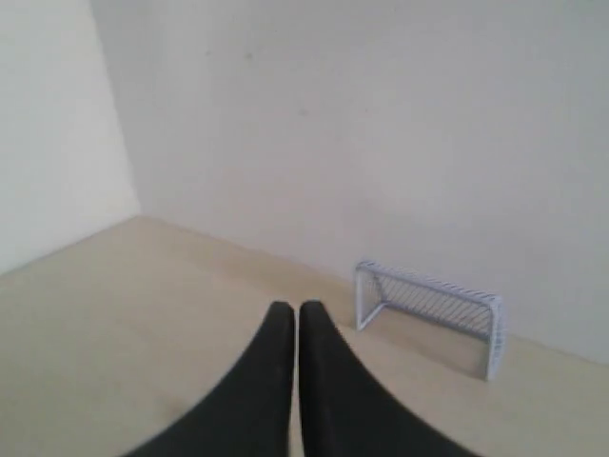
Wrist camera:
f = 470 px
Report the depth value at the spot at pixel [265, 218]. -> Approximately 36.7 inches
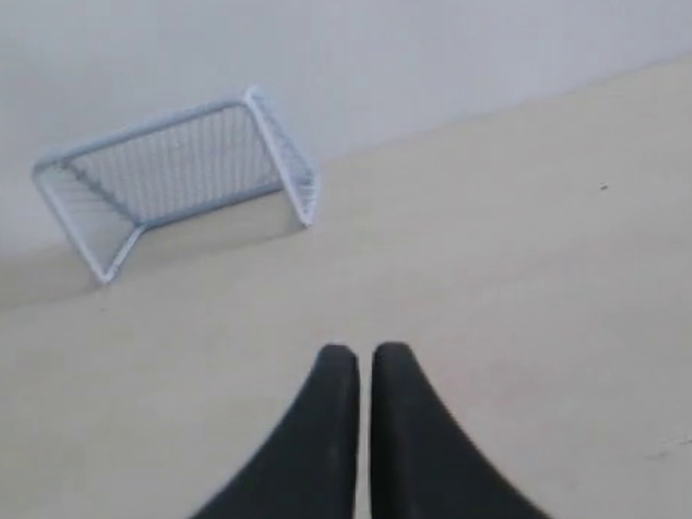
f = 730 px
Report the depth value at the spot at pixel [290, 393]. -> Approximately 18.3 inches
